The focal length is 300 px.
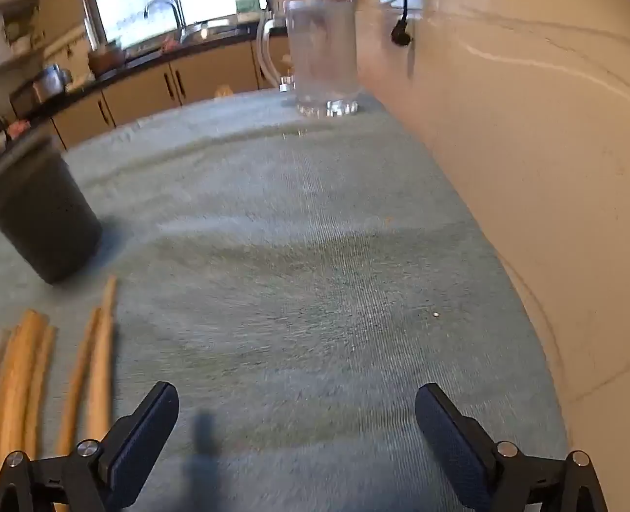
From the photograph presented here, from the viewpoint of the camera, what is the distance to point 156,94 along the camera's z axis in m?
1.093

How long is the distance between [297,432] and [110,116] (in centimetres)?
158.8

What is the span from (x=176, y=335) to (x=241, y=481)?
0.262ft

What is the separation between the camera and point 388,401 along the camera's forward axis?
0.111 meters

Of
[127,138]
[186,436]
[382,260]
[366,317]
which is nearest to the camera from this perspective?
[186,436]

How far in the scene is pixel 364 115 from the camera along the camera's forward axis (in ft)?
1.043

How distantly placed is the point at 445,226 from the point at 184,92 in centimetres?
136.5

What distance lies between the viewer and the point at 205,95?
115.8 cm

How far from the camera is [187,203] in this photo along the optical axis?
0.214 metres

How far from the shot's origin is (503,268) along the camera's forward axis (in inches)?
6.25

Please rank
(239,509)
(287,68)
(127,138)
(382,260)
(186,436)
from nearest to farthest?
(239,509) → (186,436) → (382,260) → (127,138) → (287,68)

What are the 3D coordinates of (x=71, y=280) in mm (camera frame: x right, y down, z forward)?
(-181, 11, 169)

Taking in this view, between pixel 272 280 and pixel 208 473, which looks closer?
pixel 208 473

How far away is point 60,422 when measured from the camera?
0.099 m

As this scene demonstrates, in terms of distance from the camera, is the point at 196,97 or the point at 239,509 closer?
the point at 239,509

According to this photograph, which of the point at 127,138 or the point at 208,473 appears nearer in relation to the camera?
the point at 208,473

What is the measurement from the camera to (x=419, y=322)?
0.451ft

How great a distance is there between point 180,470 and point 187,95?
1432mm

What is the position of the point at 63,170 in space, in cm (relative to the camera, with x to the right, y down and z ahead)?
(-18.2, -7.2, 15.7)

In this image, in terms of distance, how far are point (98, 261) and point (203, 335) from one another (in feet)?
0.396

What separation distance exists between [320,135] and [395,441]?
266 millimetres

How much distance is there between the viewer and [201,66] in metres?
1.054

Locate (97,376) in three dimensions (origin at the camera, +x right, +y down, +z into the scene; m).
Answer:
(-0.114, 0.059, 0.117)
